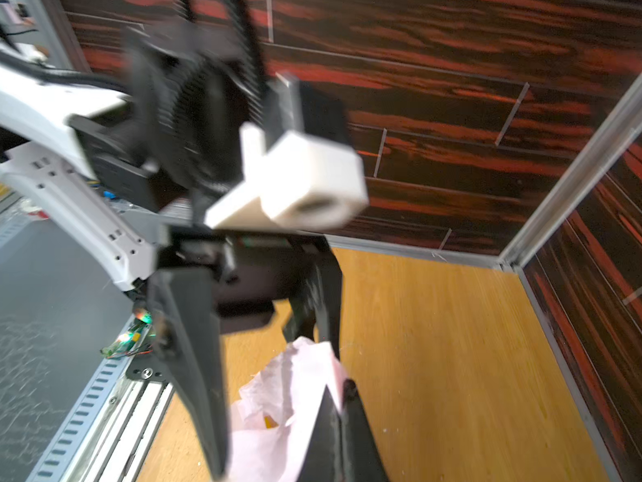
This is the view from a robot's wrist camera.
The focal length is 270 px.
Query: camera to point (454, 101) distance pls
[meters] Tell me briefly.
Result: Measured from the camera, point (454, 101) is 0.496 m away.
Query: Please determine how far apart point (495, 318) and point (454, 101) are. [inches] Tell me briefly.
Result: A string stretched from point (495, 318) to point (454, 101) would measure 17.0 in.
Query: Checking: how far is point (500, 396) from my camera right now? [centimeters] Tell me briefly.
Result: From where the picture was taken, point (500, 396) is about 47.6 cm away.
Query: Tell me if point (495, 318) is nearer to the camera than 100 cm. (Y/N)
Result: Y
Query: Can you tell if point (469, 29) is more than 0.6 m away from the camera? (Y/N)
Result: N
